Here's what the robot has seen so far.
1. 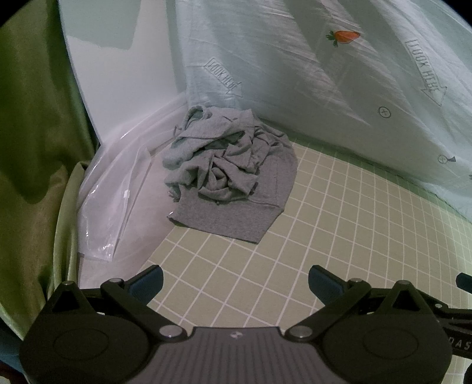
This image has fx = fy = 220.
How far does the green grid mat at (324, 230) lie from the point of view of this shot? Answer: 36.5 cm
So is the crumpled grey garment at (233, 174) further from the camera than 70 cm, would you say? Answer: no
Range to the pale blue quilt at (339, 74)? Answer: 35.5 cm
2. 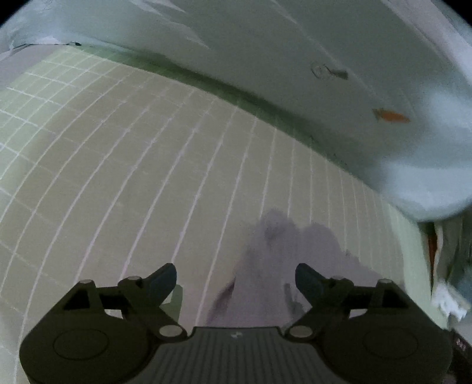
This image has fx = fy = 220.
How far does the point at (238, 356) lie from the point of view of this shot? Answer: 4.7 cm
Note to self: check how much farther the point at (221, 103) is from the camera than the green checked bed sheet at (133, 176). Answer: 10.8 cm
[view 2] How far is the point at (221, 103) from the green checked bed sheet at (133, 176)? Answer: 18.1 cm
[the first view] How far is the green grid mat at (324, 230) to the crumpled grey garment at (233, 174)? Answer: 19.2 cm
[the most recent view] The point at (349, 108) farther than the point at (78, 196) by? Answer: 16.4 cm
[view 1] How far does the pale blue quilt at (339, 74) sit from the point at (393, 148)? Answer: 22.2 cm
